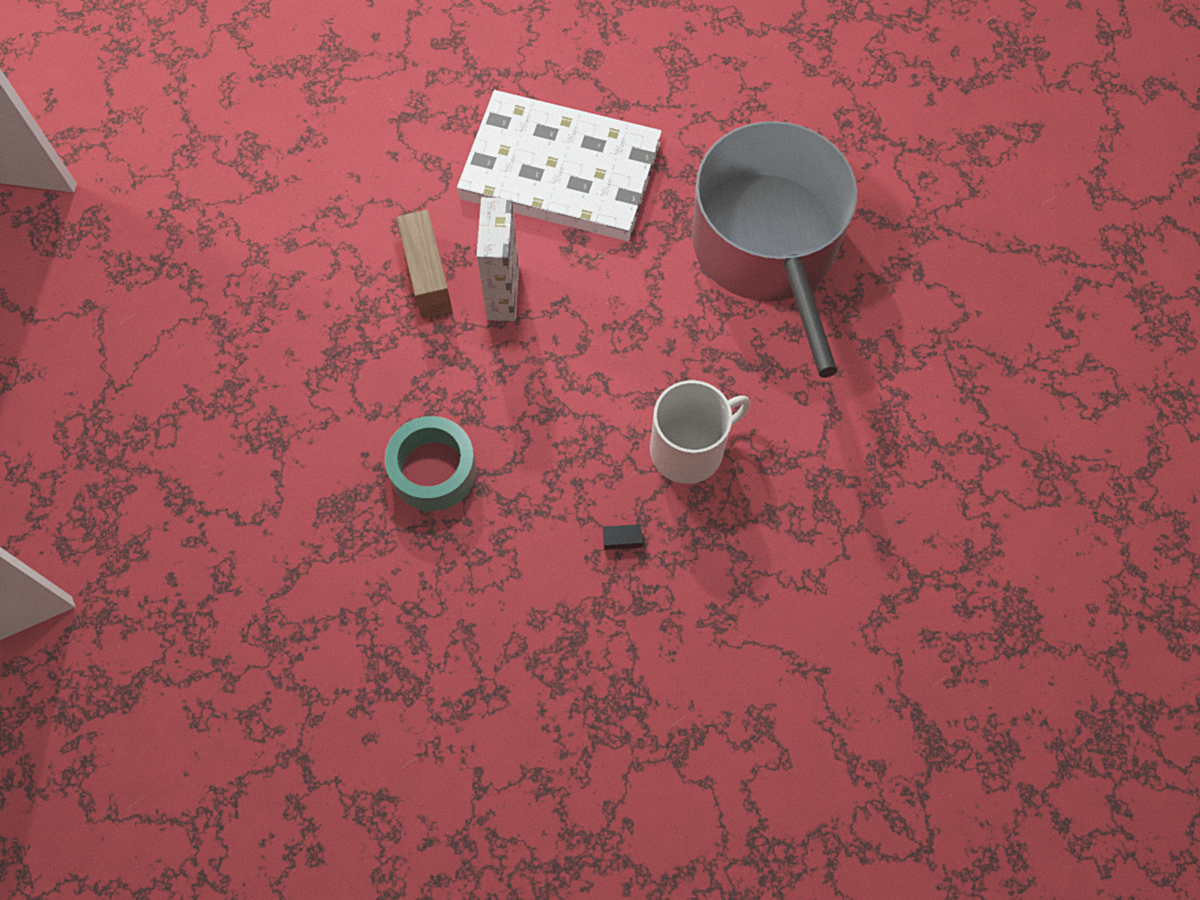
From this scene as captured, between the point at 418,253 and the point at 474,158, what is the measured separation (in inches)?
7.10

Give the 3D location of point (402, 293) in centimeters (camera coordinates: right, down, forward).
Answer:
(-25.7, -20.3, 165.9)

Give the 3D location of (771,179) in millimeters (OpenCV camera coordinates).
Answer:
(231, -365, 1722)

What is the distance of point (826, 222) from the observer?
1.697 m

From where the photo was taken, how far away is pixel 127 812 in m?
1.417

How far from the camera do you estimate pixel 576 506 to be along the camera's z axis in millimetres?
1552

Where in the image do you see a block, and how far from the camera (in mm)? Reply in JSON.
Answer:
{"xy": [622, 536], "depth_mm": 1518}

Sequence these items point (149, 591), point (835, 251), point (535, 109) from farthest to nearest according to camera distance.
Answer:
point (535, 109), point (835, 251), point (149, 591)

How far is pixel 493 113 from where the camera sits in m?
1.729

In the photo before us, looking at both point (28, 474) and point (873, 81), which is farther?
point (873, 81)

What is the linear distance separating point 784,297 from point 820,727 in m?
0.550

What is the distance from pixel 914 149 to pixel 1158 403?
0.467 m

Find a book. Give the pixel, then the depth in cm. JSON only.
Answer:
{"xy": [561, 164], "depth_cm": 170.0}

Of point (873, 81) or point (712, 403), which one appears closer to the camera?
point (712, 403)

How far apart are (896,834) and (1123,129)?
1.014 m

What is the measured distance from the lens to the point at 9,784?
56.18 inches

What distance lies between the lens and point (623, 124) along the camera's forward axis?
1.724 meters

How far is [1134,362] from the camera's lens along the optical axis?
162.9cm

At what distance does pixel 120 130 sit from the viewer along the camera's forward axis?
1748 millimetres
